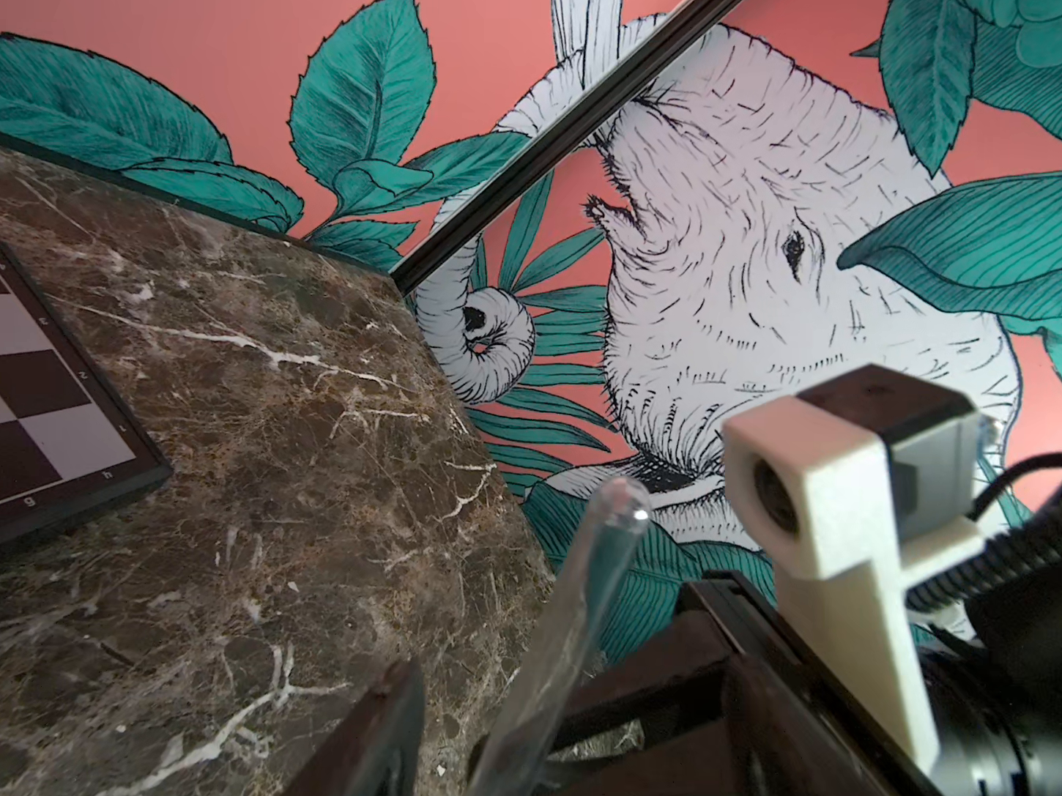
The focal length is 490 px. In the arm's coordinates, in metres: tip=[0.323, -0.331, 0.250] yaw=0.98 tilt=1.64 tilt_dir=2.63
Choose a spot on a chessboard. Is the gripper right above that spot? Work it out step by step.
Chessboard: pixel (15, 446)
Where the gripper would land: below the image
Offset right in the image ≈ -0.140 m
Offset up in the image ≈ 0.125 m
Image right, in the arm's axes = (cos(yaw), sin(yaw)) = (cos(0.98), sin(0.98)) = (0.557, 0.830)
Image up, in the arm's axes = (-sin(yaw), cos(yaw)) = (-0.830, 0.557)
Move = offset right * image right + offset up * image up = -0.140 * (0.557, 0.830) + 0.125 * (-0.830, 0.557) = (-0.182, -0.047) m
Goal = tip + move = (0.323, -0.331) + (-0.182, -0.047) = (0.141, -0.378) m
Distance to move = sqrt((-0.182)^2 + (-0.047)^2) = 0.188 m
Lined up (within 0.02 m)? 0.188 >= 0.02, so no
